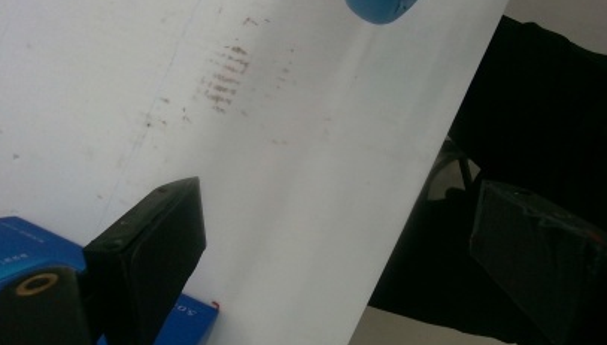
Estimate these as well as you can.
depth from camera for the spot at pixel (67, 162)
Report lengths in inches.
13.7 in
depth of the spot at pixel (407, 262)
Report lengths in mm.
423 mm
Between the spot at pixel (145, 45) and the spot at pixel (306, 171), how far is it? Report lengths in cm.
21.9 cm
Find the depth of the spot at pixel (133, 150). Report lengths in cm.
34.8 cm
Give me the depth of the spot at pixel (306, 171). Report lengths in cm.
34.7 cm
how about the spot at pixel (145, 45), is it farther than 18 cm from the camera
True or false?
true
